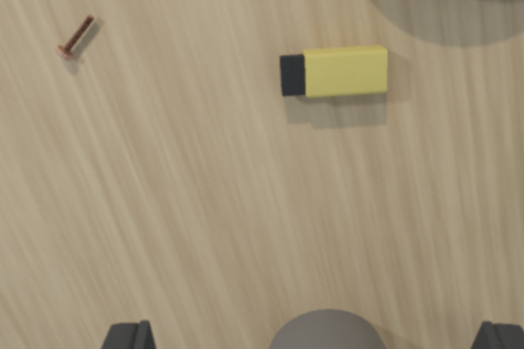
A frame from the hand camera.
How far is the plug from the end of the gripper fingers? Report lengths in centimetres. Leave out the unit.
11.7
How far off is point (497, 278) from the hand's fingertips? Report lengths in centimetres. Leave out the unit.
17.9
the bolt less than 10 cm from the end effector fingertips
nope
how far ahead of the gripper tips is point (440, 104) along its axis
Report lengths in centimetres. Leave out the unit.
12.6
How far ahead of the fingertips, along the approach axis, is point (137, 42)? Report lengths in centimetres. Leave out the unit.
13.0
